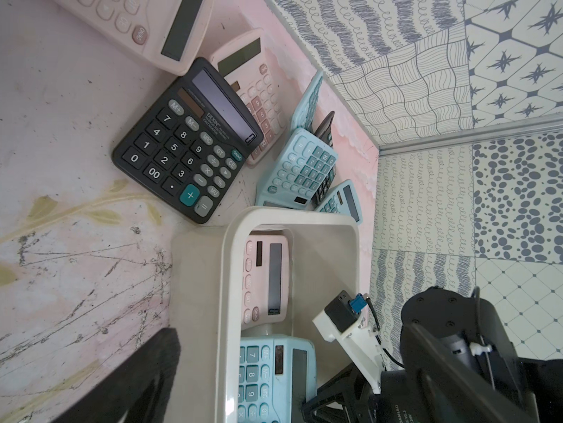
Length of the straight line joining point (242, 190) and point (410, 172) in cm?
67.9 cm
Of the two, point (242, 190) and point (462, 126), which one is farther back?
Point (462, 126)
What's the depth of point (45, 360) in this frame in cm?
20.3 cm
Can you measure point (45, 360) to point (187, 88) in cm?
26.5 cm
From the camera, how far is point (353, 169) in cm?
65.1 cm
How far off is point (187, 88) from whoever took this picture in cm?
26.5 cm
